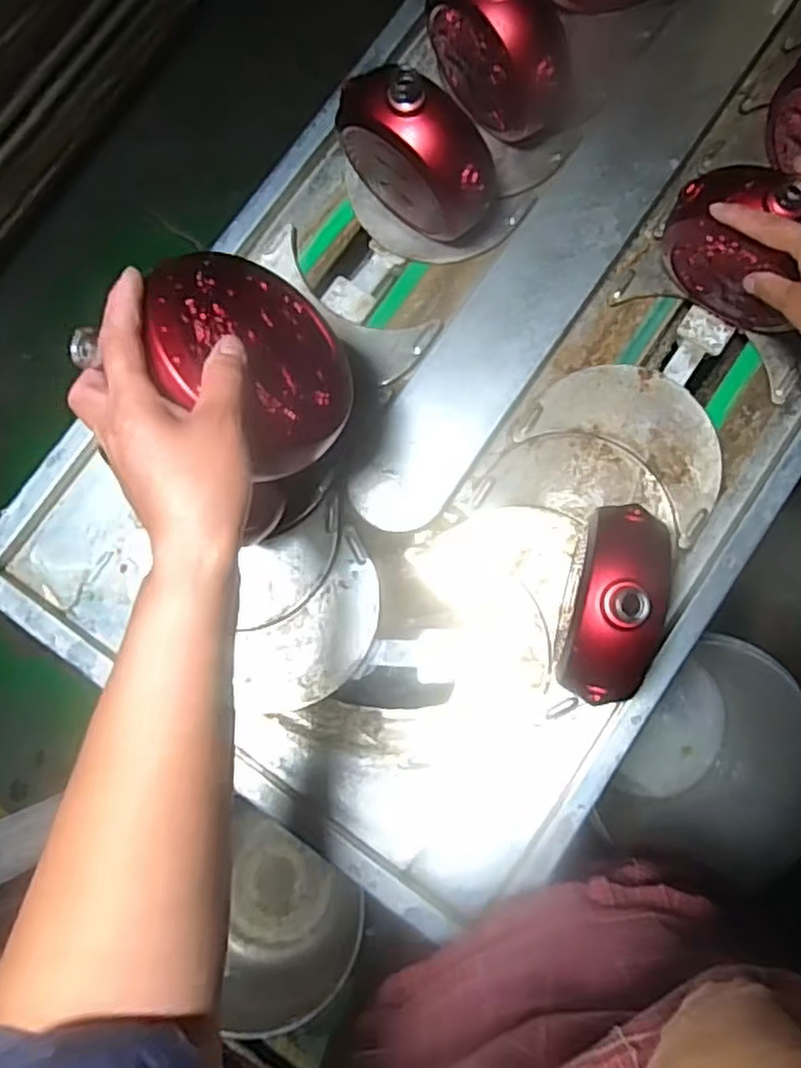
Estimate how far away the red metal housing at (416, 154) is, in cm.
57.1
